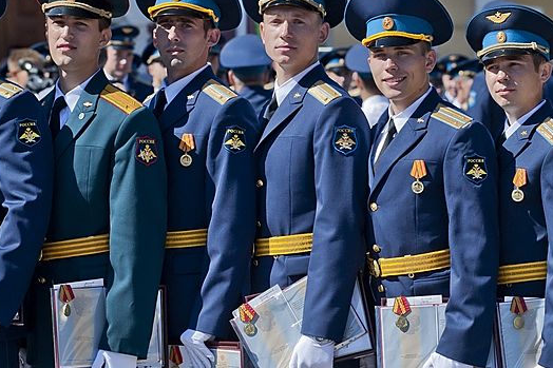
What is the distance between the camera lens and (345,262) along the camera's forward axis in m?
9.05

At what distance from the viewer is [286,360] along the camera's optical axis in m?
9.13

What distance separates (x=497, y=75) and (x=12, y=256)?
1879 mm

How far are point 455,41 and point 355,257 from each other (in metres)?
32.9

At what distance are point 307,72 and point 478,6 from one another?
32792 mm

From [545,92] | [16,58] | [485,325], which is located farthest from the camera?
[16,58]

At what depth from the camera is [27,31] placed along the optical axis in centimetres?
3639

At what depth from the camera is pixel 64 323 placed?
9180 mm

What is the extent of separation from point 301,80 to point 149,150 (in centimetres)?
64

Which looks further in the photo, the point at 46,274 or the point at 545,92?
the point at 545,92

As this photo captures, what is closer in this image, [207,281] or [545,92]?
[207,281]

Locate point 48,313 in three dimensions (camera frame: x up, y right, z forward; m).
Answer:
(-0.47, -0.83, 9.44)

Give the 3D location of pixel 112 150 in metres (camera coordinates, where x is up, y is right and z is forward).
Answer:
(0.12, -0.59, 9.37)

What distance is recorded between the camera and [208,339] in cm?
919

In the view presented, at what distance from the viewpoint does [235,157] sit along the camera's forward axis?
936 centimetres

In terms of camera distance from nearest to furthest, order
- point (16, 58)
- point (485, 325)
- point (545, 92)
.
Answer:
1. point (485, 325)
2. point (545, 92)
3. point (16, 58)

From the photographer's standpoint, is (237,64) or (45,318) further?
(237,64)

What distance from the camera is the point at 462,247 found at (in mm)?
8966

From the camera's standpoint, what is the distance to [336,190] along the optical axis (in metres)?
9.12

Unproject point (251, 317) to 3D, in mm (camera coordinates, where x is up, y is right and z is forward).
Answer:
(-470, -87, 9109)

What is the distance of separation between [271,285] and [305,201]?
329 mm

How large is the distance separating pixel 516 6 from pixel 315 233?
3.82 feet

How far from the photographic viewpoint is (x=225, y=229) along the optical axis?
9219 mm
